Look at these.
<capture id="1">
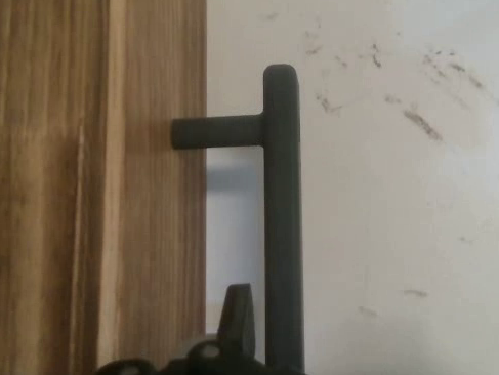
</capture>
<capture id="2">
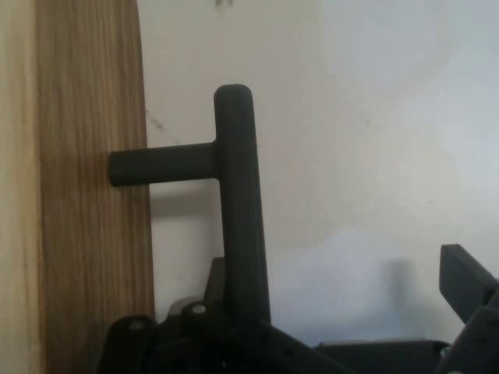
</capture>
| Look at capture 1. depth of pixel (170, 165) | 265 mm |
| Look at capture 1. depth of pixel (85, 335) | 193 mm |
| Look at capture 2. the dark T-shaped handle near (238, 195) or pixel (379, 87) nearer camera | the dark T-shaped handle near (238, 195) |
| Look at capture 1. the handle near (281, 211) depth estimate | 250 mm |
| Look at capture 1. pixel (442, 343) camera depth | 293 mm |
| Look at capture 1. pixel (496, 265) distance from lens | 295 mm |
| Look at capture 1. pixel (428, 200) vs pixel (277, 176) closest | pixel (277, 176) |
